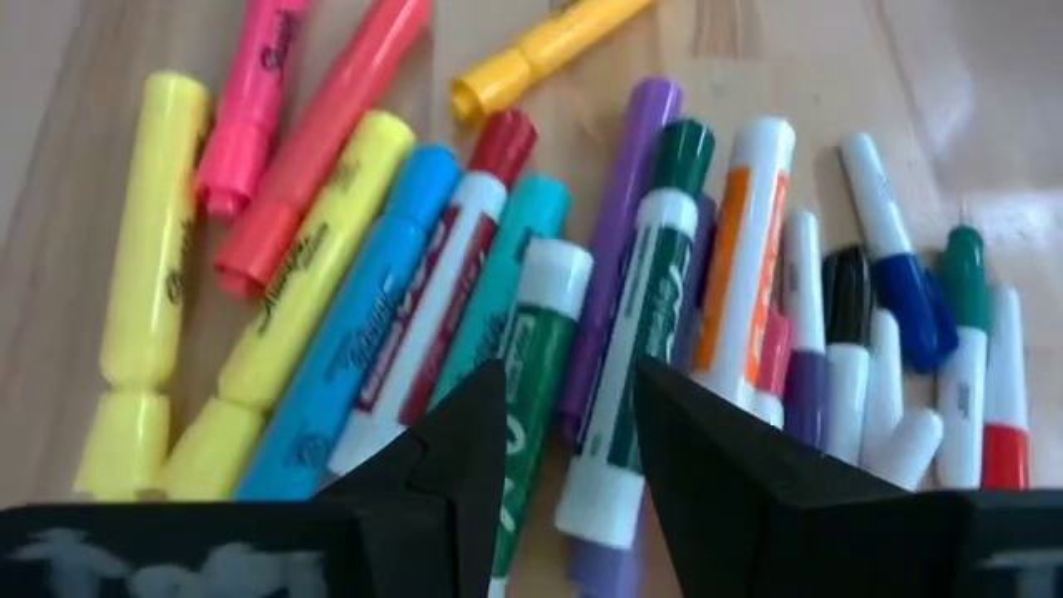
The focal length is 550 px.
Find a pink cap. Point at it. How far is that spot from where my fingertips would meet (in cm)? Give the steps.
Where the fingertips would meet: at (582, 392), depth ≈ 10.9 cm
Pink cap: at (776, 329), depth ≈ 15.9 cm
Forward = object depth − fingertip depth = 15.9 − 10.9 = 5.0 cm
Right of the fingertips ≈ 6.2 cm
Down from the fingertips ≈ -1.0 cm
Total distance = √(forward² + right² + down²) = √(5.0² + 6.2² + (-1.0)²) = 8.0 cm
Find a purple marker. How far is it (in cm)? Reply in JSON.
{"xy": [655, 102], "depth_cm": 18.1}
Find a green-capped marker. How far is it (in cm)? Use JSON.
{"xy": [960, 376], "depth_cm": 16.3}
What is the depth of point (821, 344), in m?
0.165
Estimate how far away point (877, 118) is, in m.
0.206
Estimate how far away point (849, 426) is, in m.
0.158
